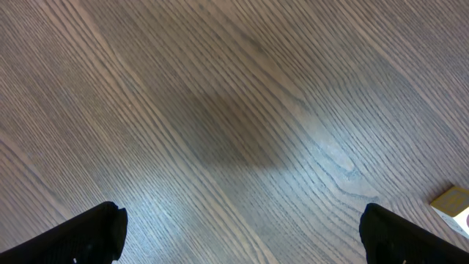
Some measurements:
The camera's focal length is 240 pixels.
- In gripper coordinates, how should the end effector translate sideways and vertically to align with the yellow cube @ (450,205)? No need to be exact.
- Right by 0.19 meters and down by 0.08 meters
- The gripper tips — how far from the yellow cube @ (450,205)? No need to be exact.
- Approx. 0.23 meters
